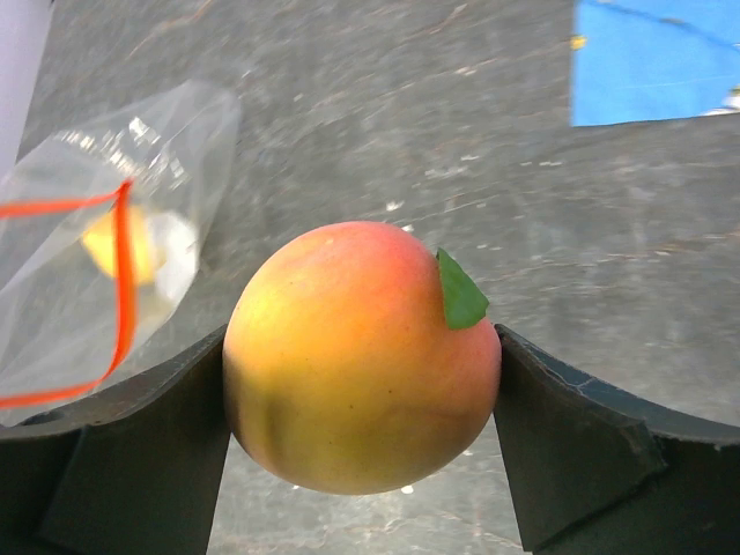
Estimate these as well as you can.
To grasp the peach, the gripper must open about 7.5 cm.
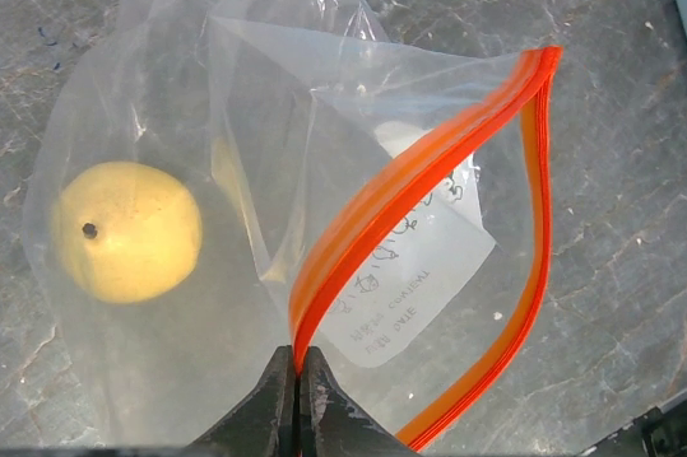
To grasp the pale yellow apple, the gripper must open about 9.3 cm.
